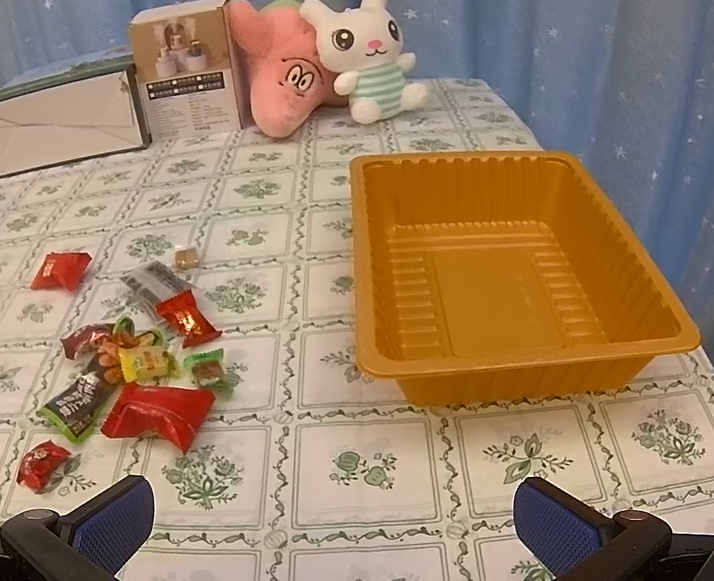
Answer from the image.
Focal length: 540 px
Q1. Please determine how far apart the spot at pixel (663, 475) and the spot at pixel (478, 441) are. (Unit: m)
A1. 0.124 metres

Q2. For this image, determine the depth of the spot at pixel (189, 446). (Unit: m)
A2. 0.335 metres

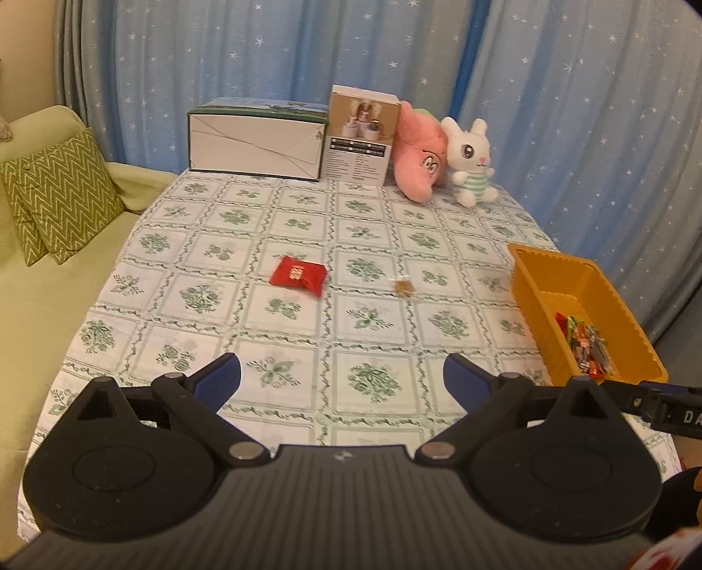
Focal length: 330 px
Q3. Please determine how far apart the spot at pixel (331, 482) and the spot at pixel (207, 165) are. (Unit: m)
A3. 0.657 metres

Q4. For this image, determine the depth of the spot at pixel (577, 360). (Unit: m)
A4. 0.329 metres

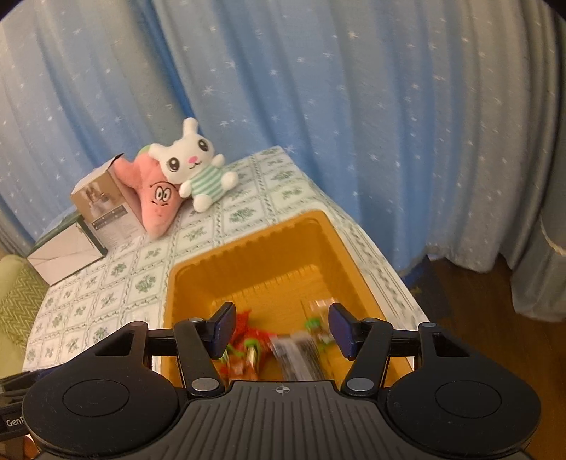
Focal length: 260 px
Q5. Please determine how far apart the spot at pixel (195, 67) and the spot at pixel (74, 285) are. (Unit: m)
A5. 0.630 metres

Q6. For this image, determine the depth of the spot at pixel (422, 105). (Unit: m)
A6. 0.636 metres

